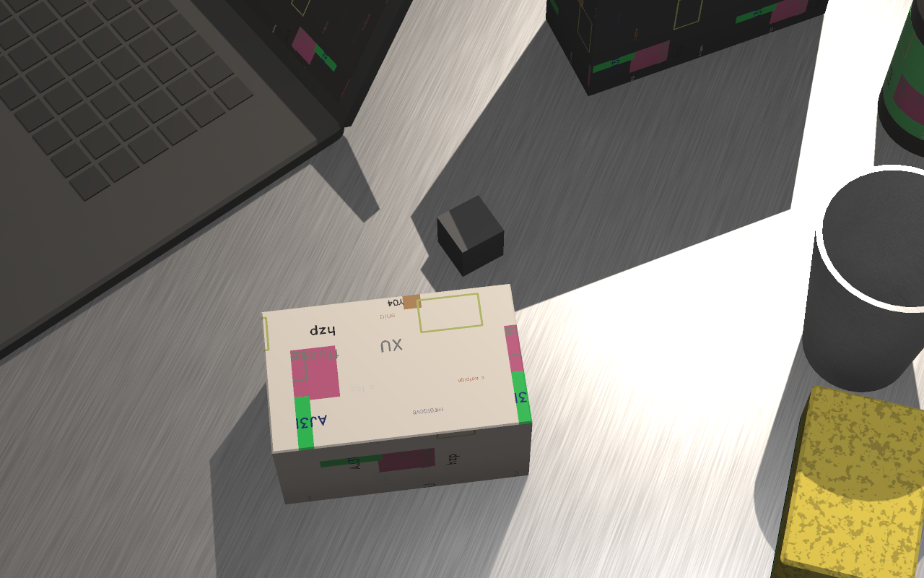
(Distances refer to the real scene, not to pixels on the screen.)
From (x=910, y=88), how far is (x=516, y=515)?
31.2cm

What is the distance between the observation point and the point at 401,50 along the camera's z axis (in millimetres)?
979

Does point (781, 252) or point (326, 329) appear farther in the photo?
point (781, 252)

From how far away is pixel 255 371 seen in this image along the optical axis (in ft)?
2.89

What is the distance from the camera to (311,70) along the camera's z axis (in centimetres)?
94.5

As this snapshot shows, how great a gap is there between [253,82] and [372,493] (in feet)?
0.83

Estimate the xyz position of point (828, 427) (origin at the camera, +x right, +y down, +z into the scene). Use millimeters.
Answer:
(178, 67, 823)

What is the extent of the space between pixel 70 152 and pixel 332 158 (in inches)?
5.64

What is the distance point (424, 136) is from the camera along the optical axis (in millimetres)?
950

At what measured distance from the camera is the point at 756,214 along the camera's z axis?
0.92m

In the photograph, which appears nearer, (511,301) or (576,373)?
(511,301)

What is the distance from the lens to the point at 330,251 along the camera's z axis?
3.001 feet

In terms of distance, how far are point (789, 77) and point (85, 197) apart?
1.311 ft

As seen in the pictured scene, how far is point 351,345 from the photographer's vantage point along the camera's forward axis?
0.81 metres

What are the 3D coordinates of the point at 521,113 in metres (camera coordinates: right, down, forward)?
(0.034, -0.099, 0.957)

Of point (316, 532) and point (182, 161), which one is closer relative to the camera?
point (316, 532)

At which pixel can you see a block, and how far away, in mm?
(470,235), 889 mm

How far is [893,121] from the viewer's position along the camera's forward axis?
93.7cm
